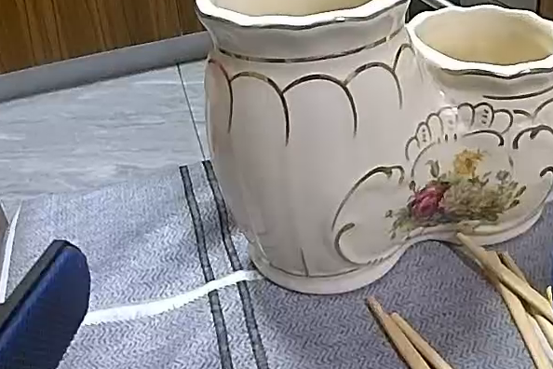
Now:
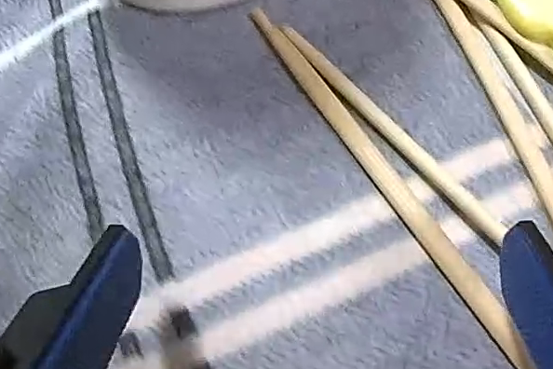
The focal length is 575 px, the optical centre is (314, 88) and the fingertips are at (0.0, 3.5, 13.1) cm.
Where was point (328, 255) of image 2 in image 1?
out of view
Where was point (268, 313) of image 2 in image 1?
out of view
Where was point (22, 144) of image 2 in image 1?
out of view
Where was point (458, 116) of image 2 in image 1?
out of view
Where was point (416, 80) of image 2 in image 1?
[485, 356]
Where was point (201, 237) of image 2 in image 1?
out of view
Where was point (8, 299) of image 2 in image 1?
out of view
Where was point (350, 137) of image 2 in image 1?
out of view
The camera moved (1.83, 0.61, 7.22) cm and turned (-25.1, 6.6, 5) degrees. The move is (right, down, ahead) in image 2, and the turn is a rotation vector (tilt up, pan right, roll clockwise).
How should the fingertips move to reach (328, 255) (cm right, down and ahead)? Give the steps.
Same point in image 1: out of view, so can't triangulate
Depth ≈ 13.9 cm
Right of the camera ≈ 0.3 cm
Down from the camera ≈ 4.2 cm
Offset = (right, down, depth) − fingertips = (0.3, 4.2, 13.9) − (0.0, 3.5, 13.1) = (0.3, 0.7, 0.8) cm
Between the fingers? maybe
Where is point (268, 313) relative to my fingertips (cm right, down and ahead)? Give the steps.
Same point in image 1: out of view, so can't triangulate
Depth ≈ 13.0 cm
Right of the camera ≈ -1.1 cm
Down from the camera ≈ 5.4 cm
Offset = (right, down, depth) − fingertips = (-1.1, 5.4, 13.0) − (0.0, 3.5, 13.1) = (-1.1, 1.9, -0.1) cm
Between the fingers? no
